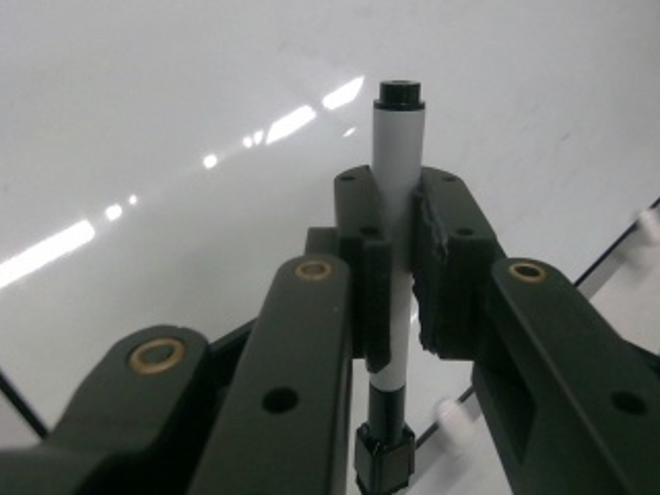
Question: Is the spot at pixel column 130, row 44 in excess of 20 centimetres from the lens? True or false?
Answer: false

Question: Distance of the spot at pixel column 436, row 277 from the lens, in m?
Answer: Roughly 0.088 metres from the viewpoint.

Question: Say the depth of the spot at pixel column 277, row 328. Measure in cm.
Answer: It's 6.6 centimetres away.

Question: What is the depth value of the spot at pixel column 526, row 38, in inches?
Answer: 8.8 inches, roughly.

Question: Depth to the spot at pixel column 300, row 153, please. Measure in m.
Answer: It's about 0.173 metres away.

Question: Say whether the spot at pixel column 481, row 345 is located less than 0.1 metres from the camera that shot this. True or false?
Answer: true

